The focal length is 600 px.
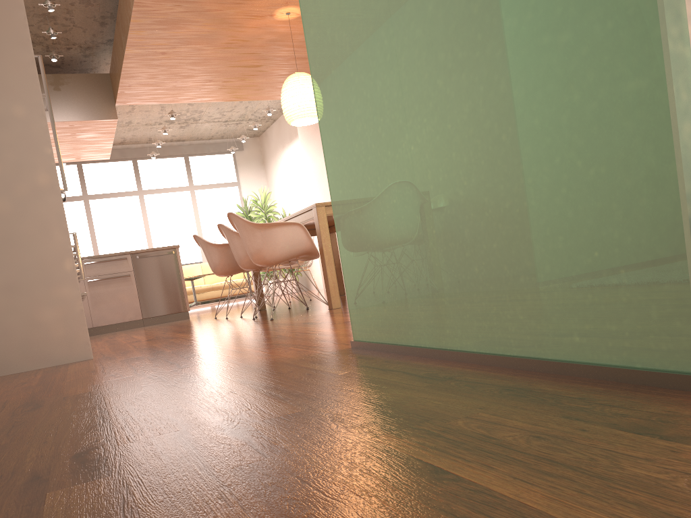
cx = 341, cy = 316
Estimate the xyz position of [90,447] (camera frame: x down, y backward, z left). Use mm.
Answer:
(275, -1251, 528)

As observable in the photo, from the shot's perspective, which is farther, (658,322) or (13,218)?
(13,218)

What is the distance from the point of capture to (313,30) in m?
1.99

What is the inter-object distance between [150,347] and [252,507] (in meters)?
3.12

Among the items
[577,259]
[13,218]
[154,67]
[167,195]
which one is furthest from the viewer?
[167,195]

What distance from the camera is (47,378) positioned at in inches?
112

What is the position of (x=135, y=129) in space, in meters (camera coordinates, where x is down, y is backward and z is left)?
(-3.40, -10.78, 3.71)

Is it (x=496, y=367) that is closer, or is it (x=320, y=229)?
(x=496, y=367)

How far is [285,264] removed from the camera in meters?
5.63

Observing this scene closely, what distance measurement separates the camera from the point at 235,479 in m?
0.89

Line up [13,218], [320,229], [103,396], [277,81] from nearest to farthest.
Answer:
[103,396] → [13,218] → [320,229] → [277,81]

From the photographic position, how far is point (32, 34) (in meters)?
6.58

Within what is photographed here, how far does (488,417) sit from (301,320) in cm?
295

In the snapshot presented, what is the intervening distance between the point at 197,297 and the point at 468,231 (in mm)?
9475

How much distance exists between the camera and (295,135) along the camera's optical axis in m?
11.0

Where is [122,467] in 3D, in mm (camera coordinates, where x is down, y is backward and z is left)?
(267, -1053, 387)

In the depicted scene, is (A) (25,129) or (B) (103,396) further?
(A) (25,129)

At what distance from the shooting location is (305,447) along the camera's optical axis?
1.00 metres

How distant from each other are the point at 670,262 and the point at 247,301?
408 inches

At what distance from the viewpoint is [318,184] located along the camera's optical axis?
8642mm

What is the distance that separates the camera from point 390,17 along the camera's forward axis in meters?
1.57

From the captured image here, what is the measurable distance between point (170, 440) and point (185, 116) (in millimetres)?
10322

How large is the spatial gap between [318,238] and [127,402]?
2948 mm
